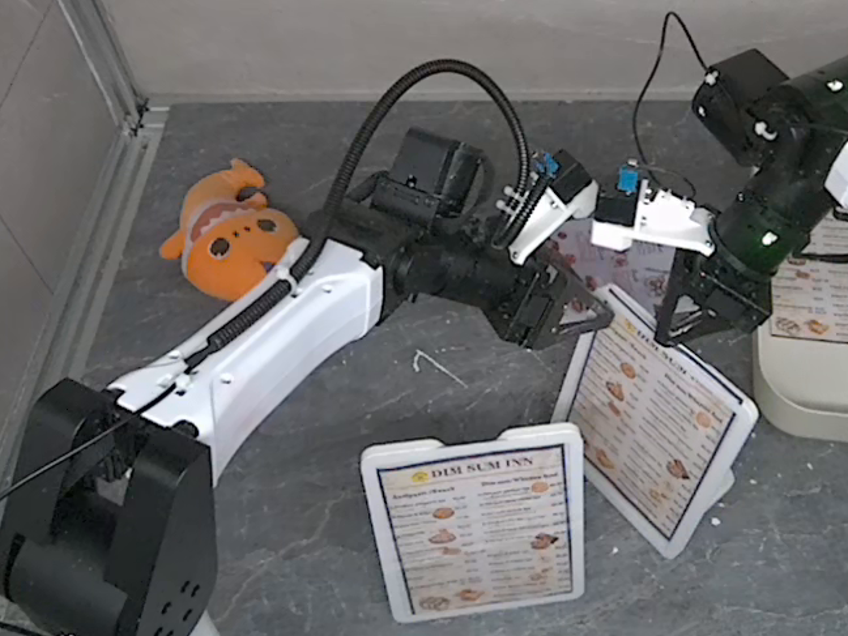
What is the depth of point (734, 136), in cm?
68.7
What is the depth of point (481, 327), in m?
1.023
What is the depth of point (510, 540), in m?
0.772
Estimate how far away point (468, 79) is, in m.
0.720
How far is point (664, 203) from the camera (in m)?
0.704
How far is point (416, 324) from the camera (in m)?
1.028
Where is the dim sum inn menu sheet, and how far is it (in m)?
(490, 529), 0.767 m
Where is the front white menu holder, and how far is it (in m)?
(476, 526), 0.765 m
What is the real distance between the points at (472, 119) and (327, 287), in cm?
64.7
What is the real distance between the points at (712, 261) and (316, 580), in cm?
47.2
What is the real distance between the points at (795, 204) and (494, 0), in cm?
59.3
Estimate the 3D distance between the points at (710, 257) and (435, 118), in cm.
60.0
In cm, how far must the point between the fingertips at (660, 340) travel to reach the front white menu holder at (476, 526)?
21.1
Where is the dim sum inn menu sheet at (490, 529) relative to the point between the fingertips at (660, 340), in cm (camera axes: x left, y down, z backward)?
13.6, 15.3, -0.3
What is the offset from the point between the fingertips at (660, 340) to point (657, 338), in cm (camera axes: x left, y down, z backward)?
0.3, -0.3, 0.9
